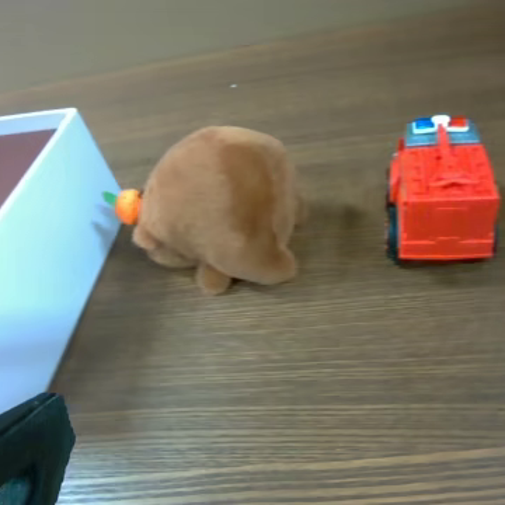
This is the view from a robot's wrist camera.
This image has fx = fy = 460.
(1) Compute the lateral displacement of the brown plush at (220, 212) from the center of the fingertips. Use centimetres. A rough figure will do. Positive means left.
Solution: +4
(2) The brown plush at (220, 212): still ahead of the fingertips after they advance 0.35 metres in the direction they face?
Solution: No.
